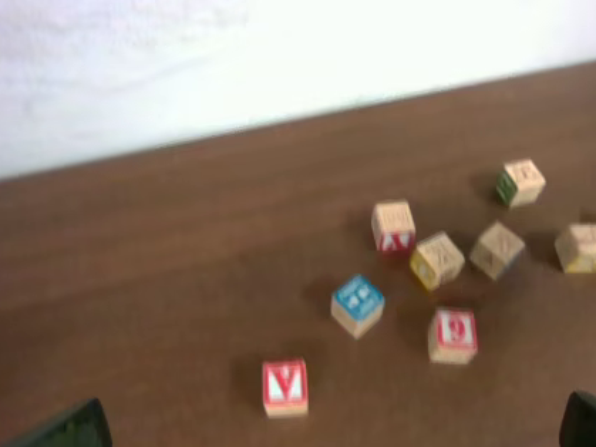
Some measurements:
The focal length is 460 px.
Question: Please report the distance between the fingertips and the blue block near (357, 296). Use cm. Digits only.
Answer: 26.6

Question: How far are the tips of the gripper jaws from the yellow-marked cube near (437, 262)? Use cm. Digits only.
Answer: 29.9

Question: What left-right shift would put the TCP in line with the pale red-marked cube near (285, 383)? Use cm. Digits only. Count right as positive.
Answer: -3.6

